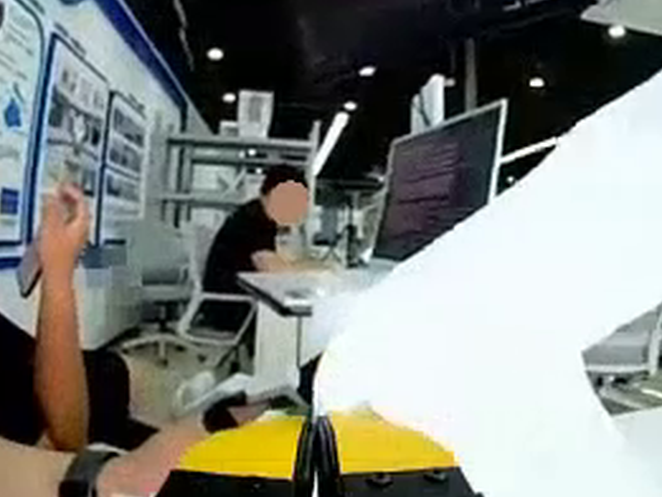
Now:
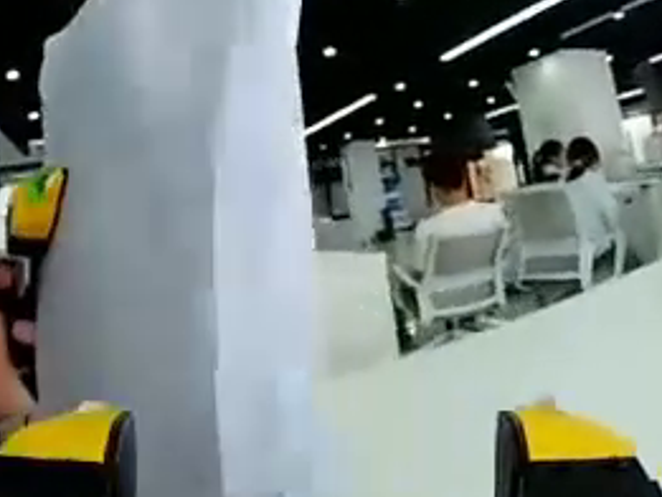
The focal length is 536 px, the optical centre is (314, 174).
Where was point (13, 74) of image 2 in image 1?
[216, 53]
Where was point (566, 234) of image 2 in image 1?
out of view
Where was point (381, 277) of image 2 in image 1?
hidden
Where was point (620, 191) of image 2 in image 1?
out of view
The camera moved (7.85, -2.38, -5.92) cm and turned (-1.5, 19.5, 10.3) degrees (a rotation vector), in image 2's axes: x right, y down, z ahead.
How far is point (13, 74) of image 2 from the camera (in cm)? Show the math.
Same point in image 1: (216, 53)
Lens distortion: too large to triangulate
Depth: about 453.2 cm
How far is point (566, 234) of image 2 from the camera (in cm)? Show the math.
Same point in image 1: out of view, so can't triangulate
Depth: about 289.6 cm
